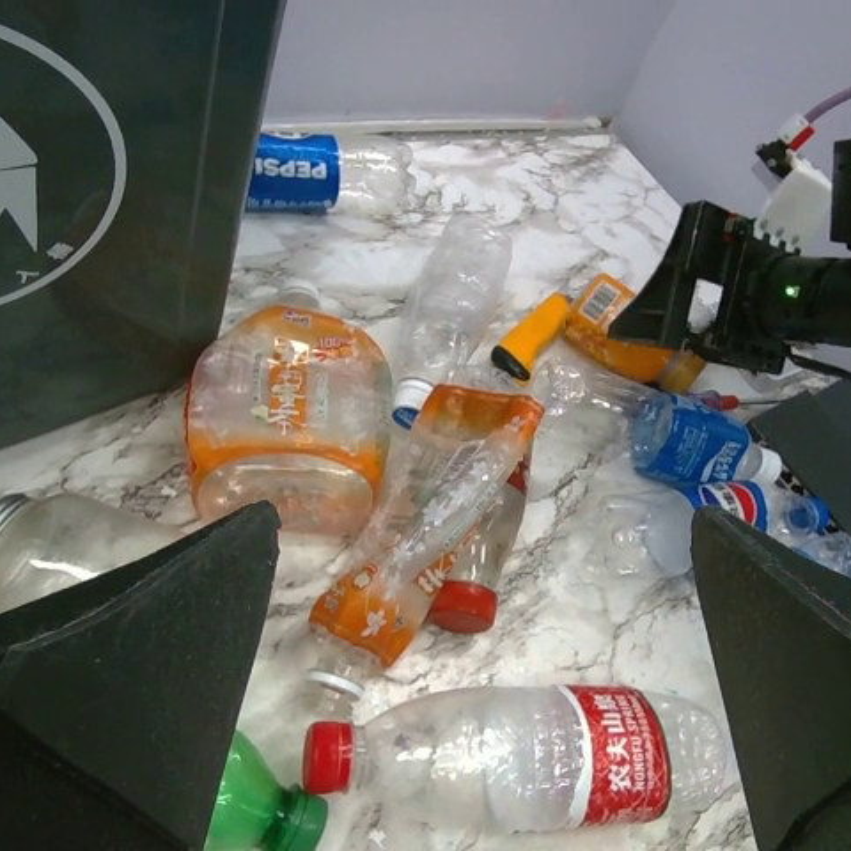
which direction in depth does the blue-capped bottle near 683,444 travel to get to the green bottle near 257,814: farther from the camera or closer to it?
closer

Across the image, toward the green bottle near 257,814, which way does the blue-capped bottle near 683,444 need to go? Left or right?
left

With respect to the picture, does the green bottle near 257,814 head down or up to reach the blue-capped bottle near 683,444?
up

